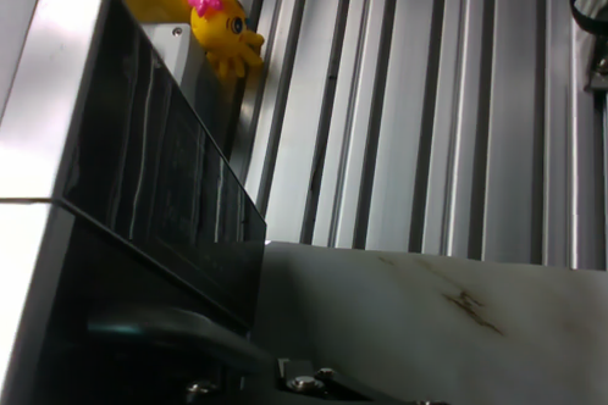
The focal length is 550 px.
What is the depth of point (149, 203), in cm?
21.5
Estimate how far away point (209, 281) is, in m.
0.285
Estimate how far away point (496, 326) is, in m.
0.365
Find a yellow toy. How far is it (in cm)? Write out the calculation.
Pixel: (231, 43)
Endpoints: (206, 49), (246, 24)
Size in pixels = sqrt((246 - 206)**2 + (49 - 24)**2) = 47 px
Real size ~ 3.9 cm
Distance = focal length * real size / size in pixels = 550 * 3.9 / 47 = 45.6 cm
